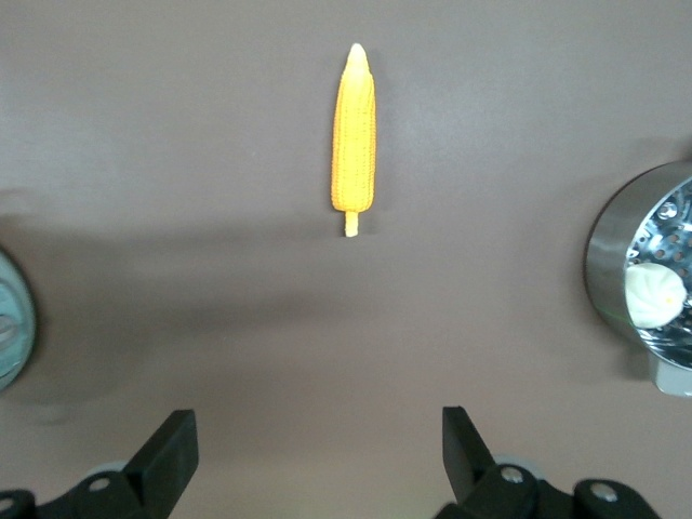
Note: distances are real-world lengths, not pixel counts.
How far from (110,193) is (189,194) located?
0.321 feet

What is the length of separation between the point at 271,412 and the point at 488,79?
49.9 centimetres

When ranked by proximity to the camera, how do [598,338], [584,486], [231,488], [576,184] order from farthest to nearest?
[231,488] → [598,338] → [576,184] → [584,486]

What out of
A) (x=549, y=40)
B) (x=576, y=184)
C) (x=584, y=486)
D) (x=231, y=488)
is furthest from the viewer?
(x=231, y=488)

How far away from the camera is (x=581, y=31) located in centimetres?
45.7

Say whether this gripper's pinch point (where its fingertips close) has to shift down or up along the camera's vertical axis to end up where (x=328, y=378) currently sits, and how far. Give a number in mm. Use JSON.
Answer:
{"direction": "down", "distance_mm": 97}

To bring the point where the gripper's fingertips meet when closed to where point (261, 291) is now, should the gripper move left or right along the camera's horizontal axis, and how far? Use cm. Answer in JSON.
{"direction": "left", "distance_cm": 10.0}

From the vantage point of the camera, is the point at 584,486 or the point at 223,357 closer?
the point at 584,486

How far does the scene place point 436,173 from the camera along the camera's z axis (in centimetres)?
49.5

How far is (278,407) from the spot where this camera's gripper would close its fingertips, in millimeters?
435

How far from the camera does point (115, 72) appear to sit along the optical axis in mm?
476

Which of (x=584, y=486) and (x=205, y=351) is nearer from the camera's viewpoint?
(x=584, y=486)

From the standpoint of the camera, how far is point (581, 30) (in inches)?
17.98

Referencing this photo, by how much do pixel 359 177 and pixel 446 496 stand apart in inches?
18.40

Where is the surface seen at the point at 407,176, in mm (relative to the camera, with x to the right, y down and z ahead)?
(69, -100, 497)

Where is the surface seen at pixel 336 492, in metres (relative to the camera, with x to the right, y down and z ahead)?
(-0.017, 0.332, 0.597)

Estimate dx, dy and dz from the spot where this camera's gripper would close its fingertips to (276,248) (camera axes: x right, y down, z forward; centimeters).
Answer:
(-7.9, -7.6, 35.5)

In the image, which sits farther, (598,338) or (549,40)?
(598,338)

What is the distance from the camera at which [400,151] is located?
491 mm

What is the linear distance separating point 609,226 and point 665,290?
9.9 cm

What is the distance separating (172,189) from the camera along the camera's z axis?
50.5 centimetres

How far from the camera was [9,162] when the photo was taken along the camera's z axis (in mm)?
501

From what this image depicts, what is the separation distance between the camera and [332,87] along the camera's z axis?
0.476 metres

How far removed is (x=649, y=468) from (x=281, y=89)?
2.303ft

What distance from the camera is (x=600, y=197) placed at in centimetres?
49.7

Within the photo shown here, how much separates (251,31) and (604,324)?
1.829 feet

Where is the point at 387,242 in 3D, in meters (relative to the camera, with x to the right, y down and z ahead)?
(0.048, -0.023, 0.514)
